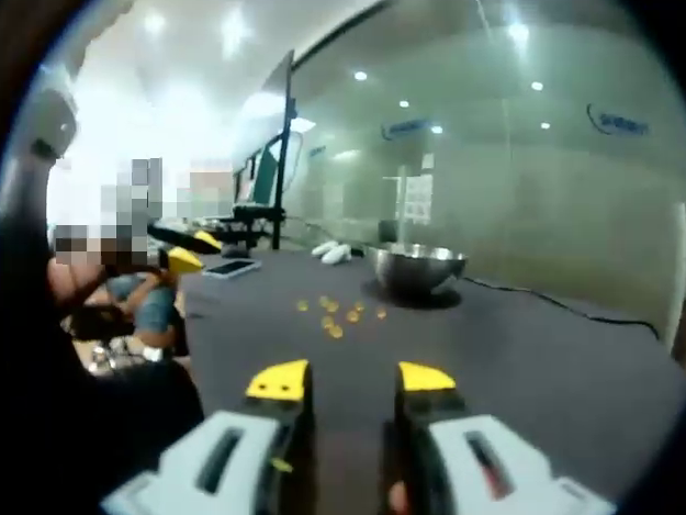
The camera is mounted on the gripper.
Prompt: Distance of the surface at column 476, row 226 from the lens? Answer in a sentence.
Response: The surface at column 476, row 226 lies at roughly 63 cm from the camera.

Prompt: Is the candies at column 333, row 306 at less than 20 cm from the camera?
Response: No

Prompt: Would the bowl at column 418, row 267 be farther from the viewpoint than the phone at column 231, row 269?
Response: No

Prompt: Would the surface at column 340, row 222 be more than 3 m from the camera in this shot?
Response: No

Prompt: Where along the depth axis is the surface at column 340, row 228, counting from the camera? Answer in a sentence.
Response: Relative to the camera, the surface at column 340, row 228 sits at a depth of 117 cm.

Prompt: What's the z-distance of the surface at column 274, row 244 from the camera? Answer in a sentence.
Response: The surface at column 274, row 244 lies at roughly 106 cm from the camera.

